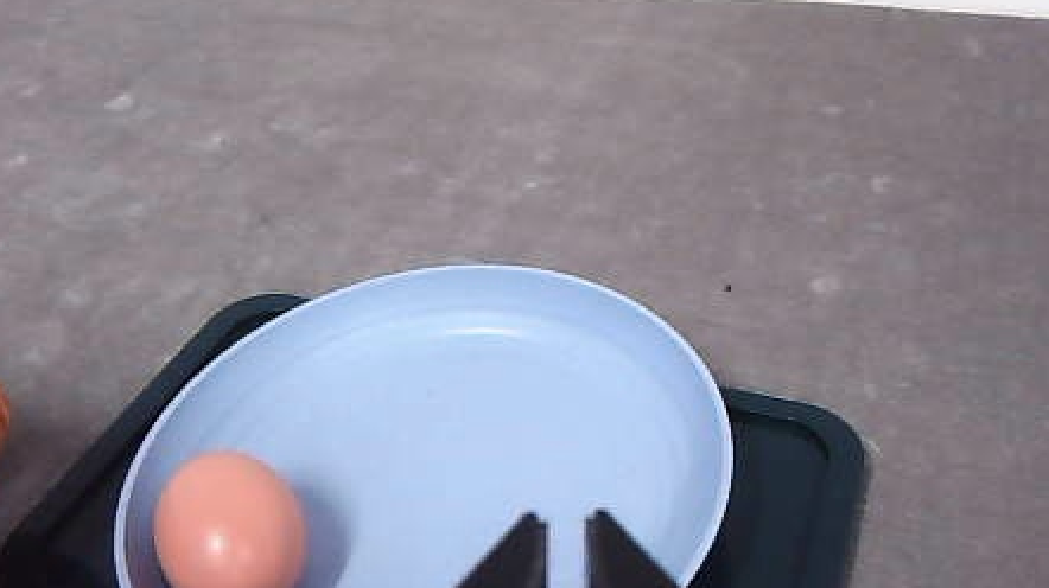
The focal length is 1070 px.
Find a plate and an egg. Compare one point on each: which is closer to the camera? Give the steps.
Plate: pixel (442, 401), depth ≈ 40.2 cm
Egg: pixel (233, 539), depth ≈ 31.7 cm
Depths: 31.7 < 40.2
Closer: egg
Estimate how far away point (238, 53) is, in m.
0.662
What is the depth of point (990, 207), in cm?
49.8
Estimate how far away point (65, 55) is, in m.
0.672
